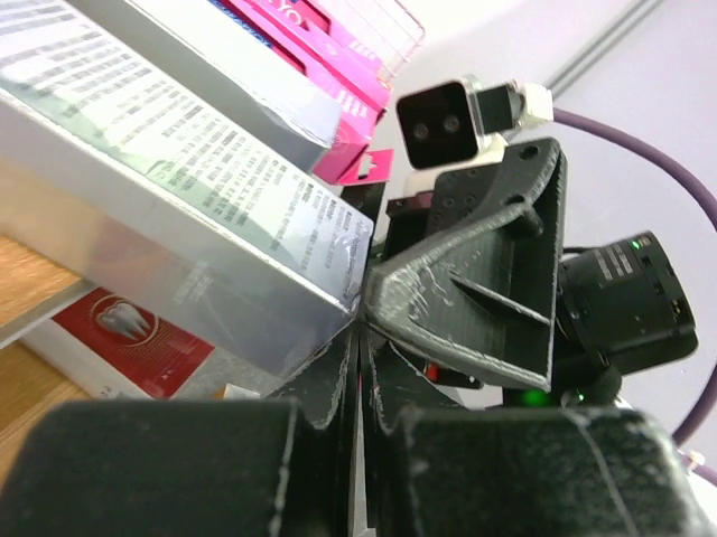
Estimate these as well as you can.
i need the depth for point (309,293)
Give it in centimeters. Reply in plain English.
In camera coordinates, point (309,293) has a depth of 10.9 centimeters.
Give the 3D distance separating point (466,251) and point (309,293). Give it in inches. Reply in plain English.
Measured point to point, point (466,251) and point (309,293) are 2.2 inches apart.
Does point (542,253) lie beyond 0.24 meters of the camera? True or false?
False
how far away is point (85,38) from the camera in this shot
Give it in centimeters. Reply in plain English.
Seen from the camera, point (85,38) lies at a depth of 10.4 centimeters.
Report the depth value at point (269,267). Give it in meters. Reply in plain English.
Point (269,267) is at a depth of 0.104 meters.
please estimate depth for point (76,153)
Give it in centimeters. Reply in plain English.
Measured from the camera, point (76,153) is 8.6 centimeters away.
